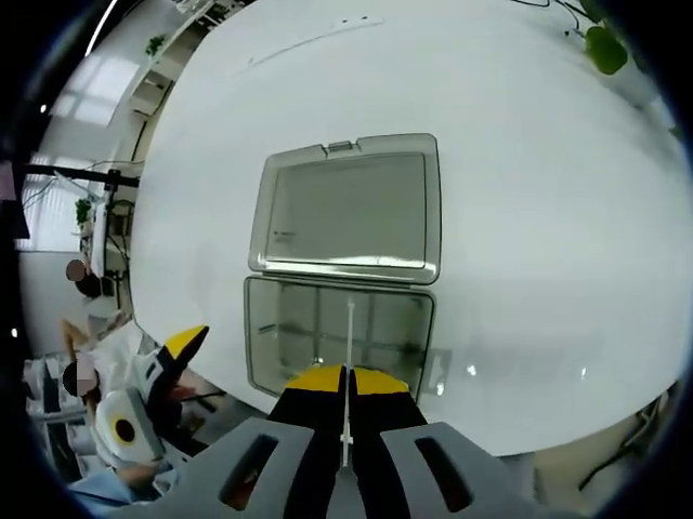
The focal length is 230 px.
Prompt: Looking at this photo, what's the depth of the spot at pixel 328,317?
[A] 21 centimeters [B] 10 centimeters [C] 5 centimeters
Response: [A]

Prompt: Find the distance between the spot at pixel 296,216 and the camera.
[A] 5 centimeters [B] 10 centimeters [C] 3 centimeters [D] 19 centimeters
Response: [D]

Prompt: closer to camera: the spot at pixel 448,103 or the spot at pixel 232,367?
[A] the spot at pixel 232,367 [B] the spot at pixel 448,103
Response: [B]

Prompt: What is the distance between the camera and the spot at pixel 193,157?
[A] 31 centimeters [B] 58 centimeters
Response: [A]

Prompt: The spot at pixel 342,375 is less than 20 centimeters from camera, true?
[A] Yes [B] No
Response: [A]

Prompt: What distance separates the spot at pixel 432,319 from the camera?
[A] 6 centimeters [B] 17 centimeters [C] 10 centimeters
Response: [B]

